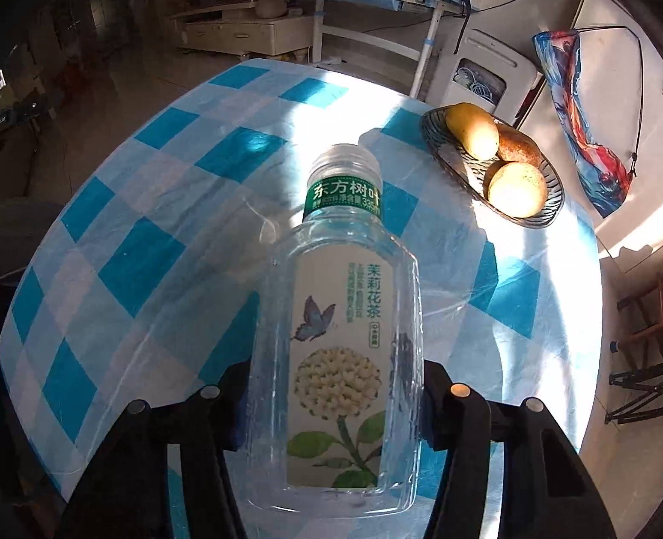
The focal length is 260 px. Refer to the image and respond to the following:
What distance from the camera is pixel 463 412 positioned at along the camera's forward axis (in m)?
0.062

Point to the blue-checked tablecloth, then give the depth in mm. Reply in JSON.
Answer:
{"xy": [142, 263], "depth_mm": 134}

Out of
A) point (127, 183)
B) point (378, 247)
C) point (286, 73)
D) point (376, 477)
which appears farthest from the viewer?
point (286, 73)

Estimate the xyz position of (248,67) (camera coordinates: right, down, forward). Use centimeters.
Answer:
(-10.5, -25.2, 24.5)

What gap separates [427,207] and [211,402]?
16.2 cm

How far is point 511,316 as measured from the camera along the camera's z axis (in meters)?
0.134

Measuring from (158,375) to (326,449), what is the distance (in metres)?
0.103

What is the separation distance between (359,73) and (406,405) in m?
1.458

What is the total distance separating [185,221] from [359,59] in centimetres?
150.2

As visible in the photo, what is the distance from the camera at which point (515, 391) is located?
0.114 m

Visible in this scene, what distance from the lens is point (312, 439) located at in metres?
0.061

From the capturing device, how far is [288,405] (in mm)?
66

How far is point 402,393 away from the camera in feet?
0.230

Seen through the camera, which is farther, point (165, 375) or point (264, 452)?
point (165, 375)

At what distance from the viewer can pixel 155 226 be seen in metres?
0.146

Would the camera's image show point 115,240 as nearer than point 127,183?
Yes

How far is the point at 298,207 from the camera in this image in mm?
158

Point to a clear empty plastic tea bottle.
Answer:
(339,331)

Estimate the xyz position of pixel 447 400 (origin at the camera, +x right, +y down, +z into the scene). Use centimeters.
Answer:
(3.7, 4.2, 7.1)
